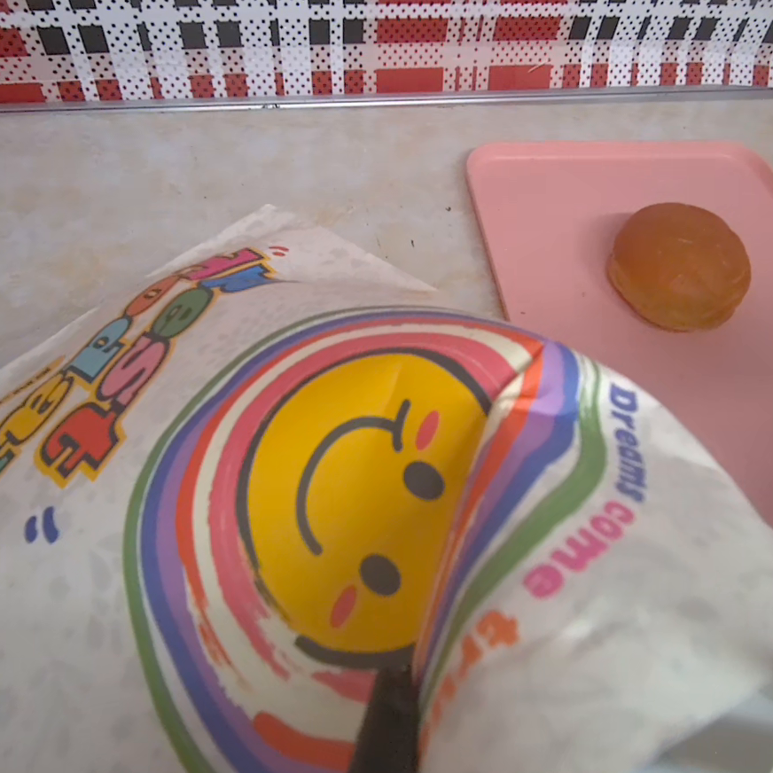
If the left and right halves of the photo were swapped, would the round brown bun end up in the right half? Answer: no
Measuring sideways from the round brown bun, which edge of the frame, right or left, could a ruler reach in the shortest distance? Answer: right
